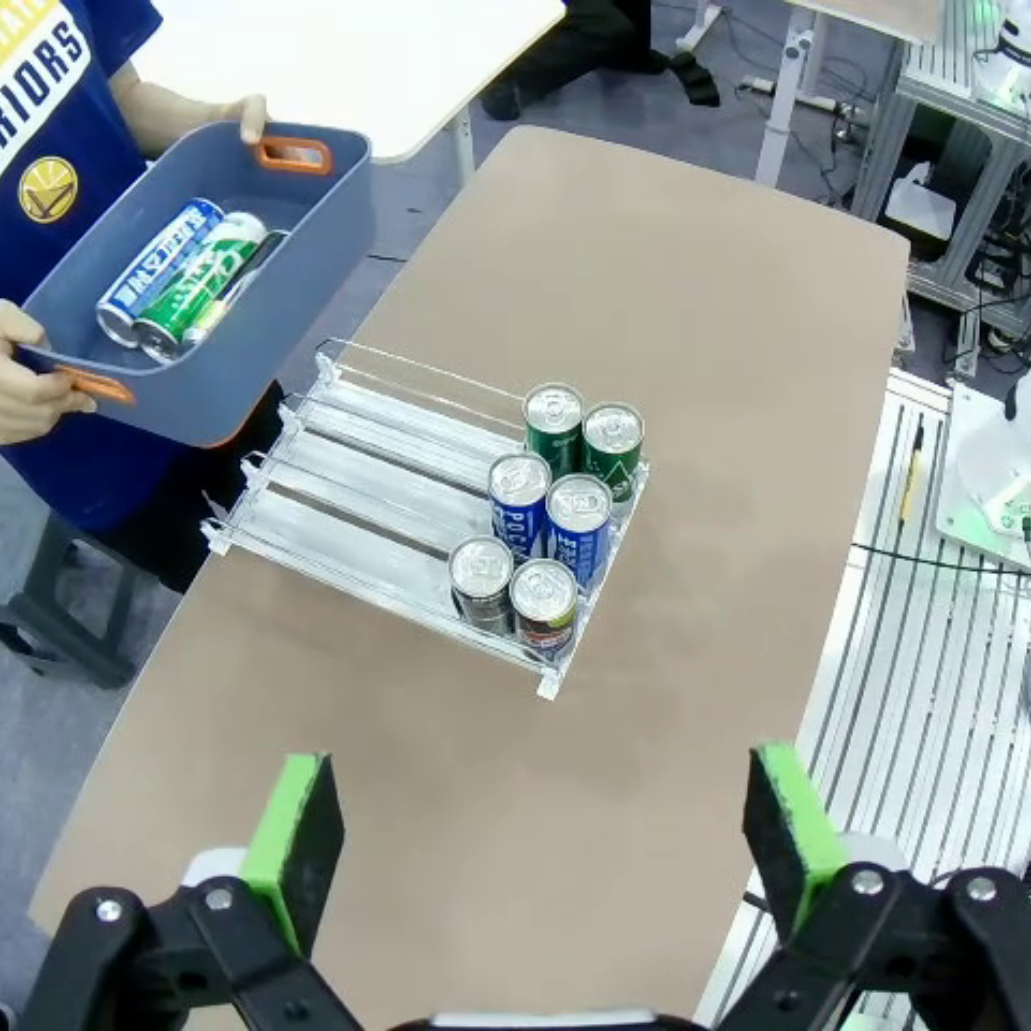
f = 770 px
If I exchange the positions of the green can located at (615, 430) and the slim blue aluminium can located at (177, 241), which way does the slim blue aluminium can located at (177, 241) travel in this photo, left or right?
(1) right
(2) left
1
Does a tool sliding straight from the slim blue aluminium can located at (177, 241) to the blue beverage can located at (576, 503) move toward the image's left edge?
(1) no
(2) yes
1
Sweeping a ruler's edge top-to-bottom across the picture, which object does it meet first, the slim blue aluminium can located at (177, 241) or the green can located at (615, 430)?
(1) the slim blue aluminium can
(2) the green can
1
